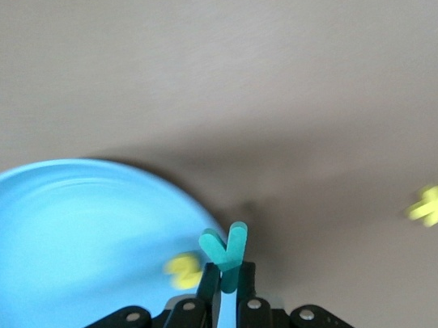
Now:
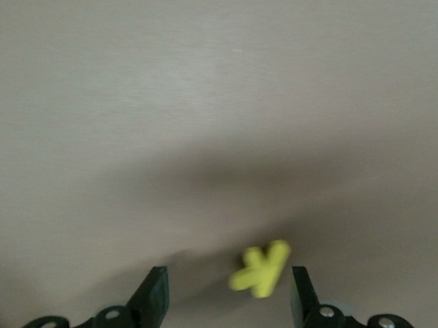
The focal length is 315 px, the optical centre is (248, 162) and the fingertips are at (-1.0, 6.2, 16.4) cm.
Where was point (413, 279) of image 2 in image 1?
out of view
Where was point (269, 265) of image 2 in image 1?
out of view
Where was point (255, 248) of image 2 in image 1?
[434, 186]
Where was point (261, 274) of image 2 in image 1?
[435, 204]
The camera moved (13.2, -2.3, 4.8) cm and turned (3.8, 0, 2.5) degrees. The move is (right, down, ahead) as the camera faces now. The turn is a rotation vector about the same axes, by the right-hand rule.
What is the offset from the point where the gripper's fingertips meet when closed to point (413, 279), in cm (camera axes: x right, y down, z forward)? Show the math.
Match in image 1: out of view, so can't triangulate
Depth by eye ≈ 19.2 cm
Right of the camera ≈ 10.2 cm
Down from the camera ≈ 7.3 cm
Offset = (right, down, depth) − fingertips = (10.2, 7.3, 19.2) − (-1.0, 6.2, 16.4) = (11.2, 1.1, 2.8) cm
Would the fingertips close on that exact spot? no
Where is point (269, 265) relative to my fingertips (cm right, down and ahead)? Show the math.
Match in image 1: out of view, so can't triangulate
Depth by eye ≈ 17.5 cm
Right of the camera = (x − centre x) × depth / focal length = (269 − 248) × 17.5 / 315 = 1.2 cm
Down from the camera = (y − centre y) × depth / focal length = (265 − 162) × 17.5 / 315 = 5.7 cm
Offset = (right, down, depth) − fingertips = (1.2, 5.7, 17.5) − (-1.0, 6.2, 16.4) = (2.2, -0.5, 1.1) cm
Would the fingertips close on that exact spot? maybe
